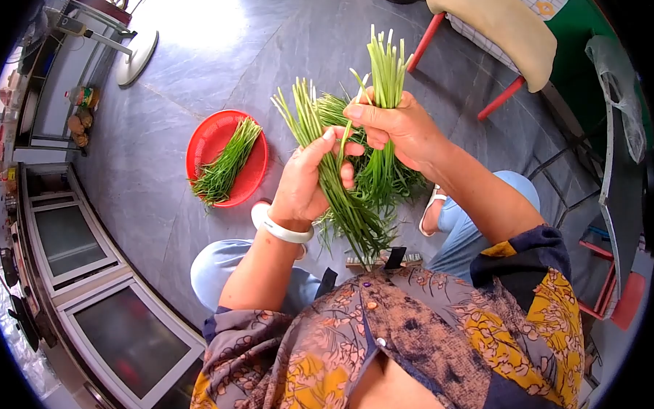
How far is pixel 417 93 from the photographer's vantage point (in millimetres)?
669

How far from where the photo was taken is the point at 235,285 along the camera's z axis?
277 millimetres

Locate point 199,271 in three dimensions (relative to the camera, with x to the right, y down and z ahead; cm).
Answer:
(-21.1, 11.3, 31.7)

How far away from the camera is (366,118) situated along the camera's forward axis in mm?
227

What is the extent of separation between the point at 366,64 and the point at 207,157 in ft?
2.356

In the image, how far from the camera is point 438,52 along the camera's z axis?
0.624 meters

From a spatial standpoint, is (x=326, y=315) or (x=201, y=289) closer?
(x=326, y=315)

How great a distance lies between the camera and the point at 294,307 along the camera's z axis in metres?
0.363

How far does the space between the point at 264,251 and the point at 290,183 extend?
9.6 centimetres

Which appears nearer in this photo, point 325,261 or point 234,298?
point 234,298

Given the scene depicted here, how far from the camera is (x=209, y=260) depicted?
12.60 inches

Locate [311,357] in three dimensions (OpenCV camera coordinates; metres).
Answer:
(-0.015, 0.170, 0.205)

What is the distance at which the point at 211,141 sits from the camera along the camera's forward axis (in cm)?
79.1

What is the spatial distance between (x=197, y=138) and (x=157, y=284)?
79.8 centimetres

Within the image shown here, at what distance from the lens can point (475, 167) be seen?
220 mm

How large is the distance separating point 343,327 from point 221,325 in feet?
0.538

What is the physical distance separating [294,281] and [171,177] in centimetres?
80.0

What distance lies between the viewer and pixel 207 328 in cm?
24.8

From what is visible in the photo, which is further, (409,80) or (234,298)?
(409,80)

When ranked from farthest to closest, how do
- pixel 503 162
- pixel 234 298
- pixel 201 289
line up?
pixel 503 162, pixel 201 289, pixel 234 298

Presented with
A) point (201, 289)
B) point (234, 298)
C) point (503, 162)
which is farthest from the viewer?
point (503, 162)

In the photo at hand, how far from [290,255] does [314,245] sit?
1.590 ft

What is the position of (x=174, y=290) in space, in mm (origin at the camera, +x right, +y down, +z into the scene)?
(-731, 425, 842)
